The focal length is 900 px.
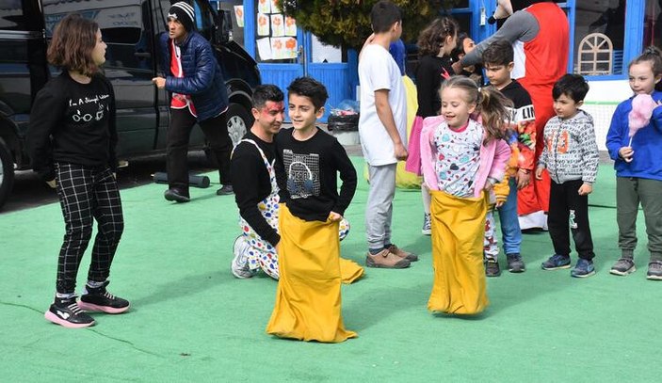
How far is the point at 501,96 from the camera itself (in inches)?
210

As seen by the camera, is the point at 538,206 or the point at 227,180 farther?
the point at 227,180

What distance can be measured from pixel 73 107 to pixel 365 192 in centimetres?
455

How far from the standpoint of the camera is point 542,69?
6660 mm

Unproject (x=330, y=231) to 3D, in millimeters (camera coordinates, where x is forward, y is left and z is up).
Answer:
(4516, 5, -198)

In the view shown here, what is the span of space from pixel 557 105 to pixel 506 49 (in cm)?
53

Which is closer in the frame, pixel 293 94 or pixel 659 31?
pixel 293 94

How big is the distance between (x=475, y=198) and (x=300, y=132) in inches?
40.7

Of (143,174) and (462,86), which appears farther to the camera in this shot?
(143,174)

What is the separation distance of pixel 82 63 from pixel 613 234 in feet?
14.0

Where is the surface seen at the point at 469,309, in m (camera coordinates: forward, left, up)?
(4.77, -0.73, -0.62)

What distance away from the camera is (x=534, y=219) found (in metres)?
6.99

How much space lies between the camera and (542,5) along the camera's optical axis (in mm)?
6762

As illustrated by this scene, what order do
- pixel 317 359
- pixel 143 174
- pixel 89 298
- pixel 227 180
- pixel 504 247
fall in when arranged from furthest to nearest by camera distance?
1. pixel 143 174
2. pixel 227 180
3. pixel 504 247
4. pixel 89 298
5. pixel 317 359

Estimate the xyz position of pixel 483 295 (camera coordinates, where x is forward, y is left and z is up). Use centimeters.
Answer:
(484, -82, -56)

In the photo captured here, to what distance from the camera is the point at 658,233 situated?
5.73m

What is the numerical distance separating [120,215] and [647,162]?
3.23 m

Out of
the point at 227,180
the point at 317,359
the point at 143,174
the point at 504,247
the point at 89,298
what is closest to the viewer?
the point at 317,359

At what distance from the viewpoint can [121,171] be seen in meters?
10.8

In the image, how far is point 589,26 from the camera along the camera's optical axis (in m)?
11.6

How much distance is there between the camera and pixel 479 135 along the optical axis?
4.93 metres

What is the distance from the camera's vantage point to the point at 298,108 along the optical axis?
4496 millimetres

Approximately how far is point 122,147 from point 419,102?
362 cm
